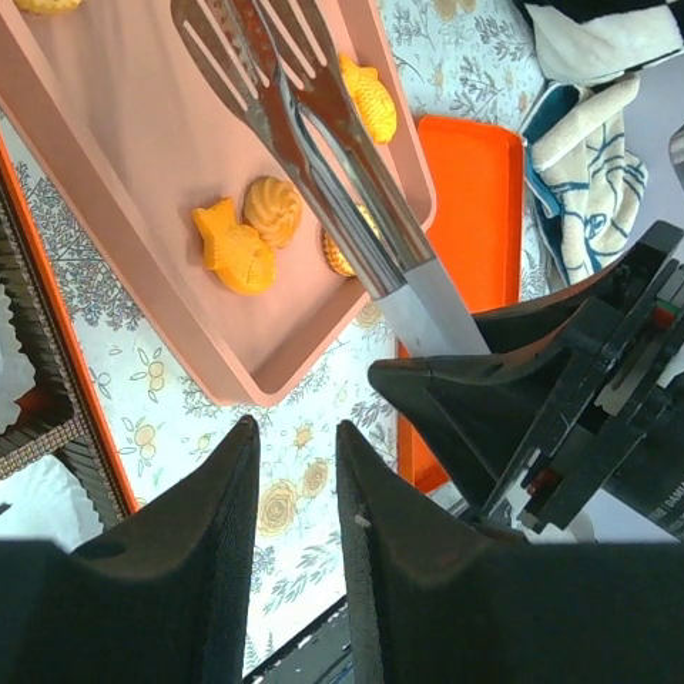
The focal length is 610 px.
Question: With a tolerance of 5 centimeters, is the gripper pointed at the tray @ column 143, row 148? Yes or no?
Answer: no

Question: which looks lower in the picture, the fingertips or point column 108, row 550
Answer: point column 108, row 550

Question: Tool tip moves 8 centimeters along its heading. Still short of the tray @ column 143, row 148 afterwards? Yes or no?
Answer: yes

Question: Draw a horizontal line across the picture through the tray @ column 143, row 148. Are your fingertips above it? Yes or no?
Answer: no

